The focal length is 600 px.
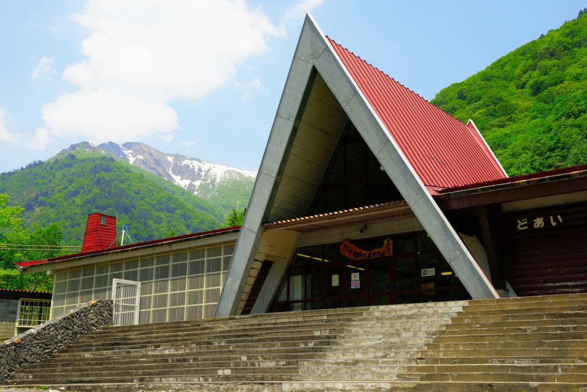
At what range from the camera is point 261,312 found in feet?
66.1

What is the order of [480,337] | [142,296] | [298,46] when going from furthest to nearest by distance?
1. [142,296]
2. [298,46]
3. [480,337]

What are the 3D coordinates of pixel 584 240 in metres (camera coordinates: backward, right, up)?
(-15.05, 7.26, -1.12)

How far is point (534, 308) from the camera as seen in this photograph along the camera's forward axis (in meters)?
11.6

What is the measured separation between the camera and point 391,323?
12883 millimetres

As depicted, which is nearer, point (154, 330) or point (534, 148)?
point (154, 330)

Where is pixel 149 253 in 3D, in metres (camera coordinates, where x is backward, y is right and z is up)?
(-22.83, -5.43, -2.17)

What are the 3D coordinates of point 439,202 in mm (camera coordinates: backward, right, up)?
(-15195, 3675, -154)

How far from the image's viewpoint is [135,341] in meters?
16.4

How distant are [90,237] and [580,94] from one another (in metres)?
35.5

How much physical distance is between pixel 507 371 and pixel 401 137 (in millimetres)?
8469

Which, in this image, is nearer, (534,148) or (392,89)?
(392,89)

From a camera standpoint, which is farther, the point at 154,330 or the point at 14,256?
the point at 14,256

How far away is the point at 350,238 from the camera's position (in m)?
19.2

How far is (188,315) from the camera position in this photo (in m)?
21.2

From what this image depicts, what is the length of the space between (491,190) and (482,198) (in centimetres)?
33

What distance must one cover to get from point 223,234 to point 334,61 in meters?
7.19

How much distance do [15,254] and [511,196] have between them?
5185cm

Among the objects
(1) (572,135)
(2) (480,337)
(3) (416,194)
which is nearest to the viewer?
(2) (480,337)

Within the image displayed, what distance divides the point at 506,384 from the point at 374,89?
10.9 metres

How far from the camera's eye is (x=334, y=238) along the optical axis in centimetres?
1966

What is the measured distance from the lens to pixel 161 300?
874 inches

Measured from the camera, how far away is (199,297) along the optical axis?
21.2m
